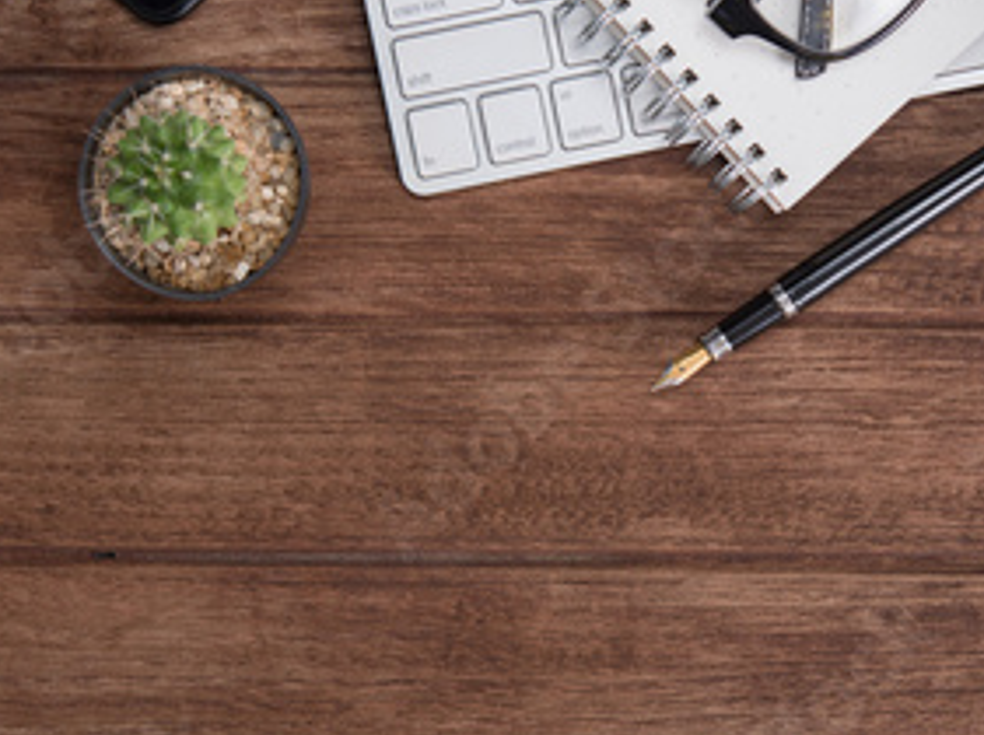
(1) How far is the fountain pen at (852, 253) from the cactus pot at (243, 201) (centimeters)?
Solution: ~15.9 cm
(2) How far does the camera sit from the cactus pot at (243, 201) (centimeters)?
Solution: ~51.4 cm
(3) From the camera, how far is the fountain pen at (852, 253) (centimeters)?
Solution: ~52.4 cm
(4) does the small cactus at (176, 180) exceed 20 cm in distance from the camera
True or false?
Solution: true
